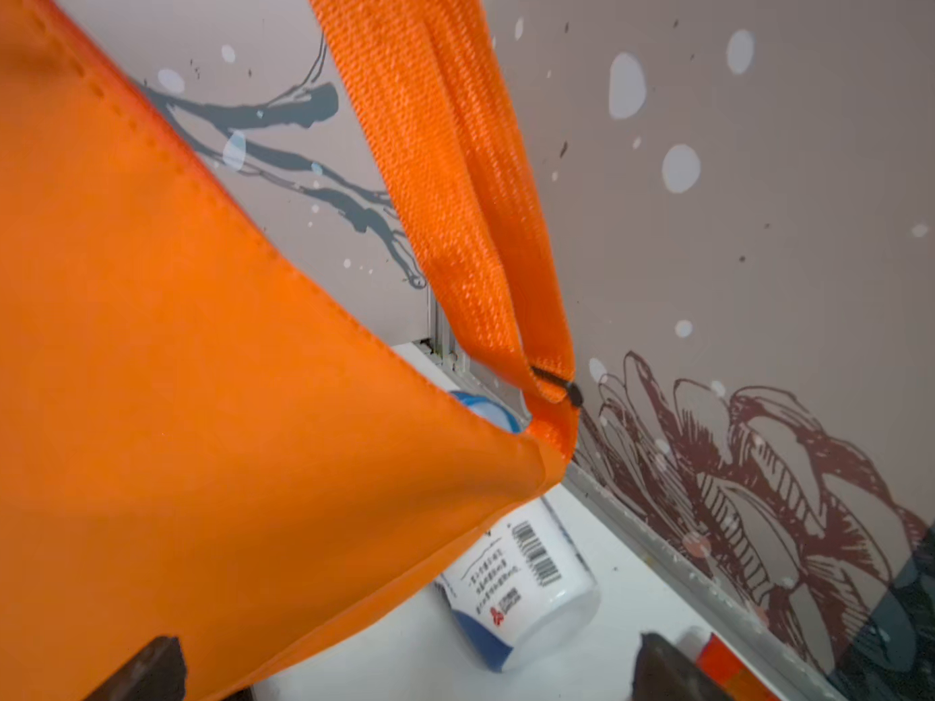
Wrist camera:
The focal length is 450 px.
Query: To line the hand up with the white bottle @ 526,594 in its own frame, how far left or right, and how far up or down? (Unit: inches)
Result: 2.0 inches right, 2.6 inches down.
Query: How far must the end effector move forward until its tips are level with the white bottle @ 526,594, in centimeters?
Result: 7.6 centimeters.
